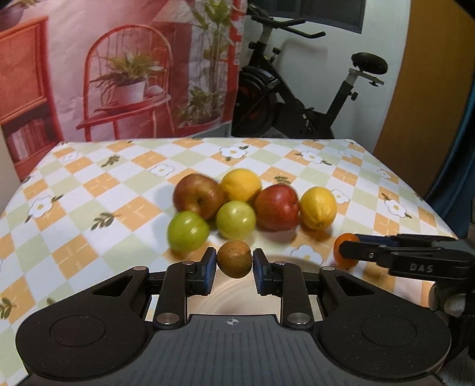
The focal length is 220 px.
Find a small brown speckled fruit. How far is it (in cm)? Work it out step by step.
Location: (234, 258)
Opposite edges: (234, 240), (234, 278)
Size in pixels = 278 - 240 = 38 px
Physical size ≈ 2.7 cm
Distance from the camera = focal length · physical size / size in pixels = 220 · 2.7 / 38 = 15.6 cm
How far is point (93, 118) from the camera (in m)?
0.67
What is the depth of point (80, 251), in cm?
23.0
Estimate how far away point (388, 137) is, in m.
0.72
